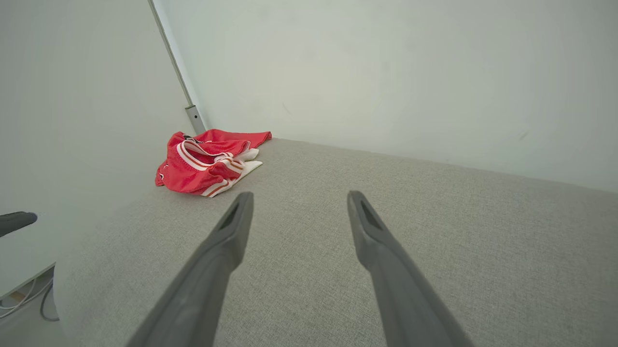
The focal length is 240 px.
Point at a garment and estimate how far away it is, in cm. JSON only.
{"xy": [200, 179], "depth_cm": 35.6}
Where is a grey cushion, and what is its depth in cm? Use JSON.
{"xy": [507, 236], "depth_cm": 22.6}
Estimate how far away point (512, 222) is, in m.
0.240
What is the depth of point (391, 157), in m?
0.417
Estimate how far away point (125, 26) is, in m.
0.768
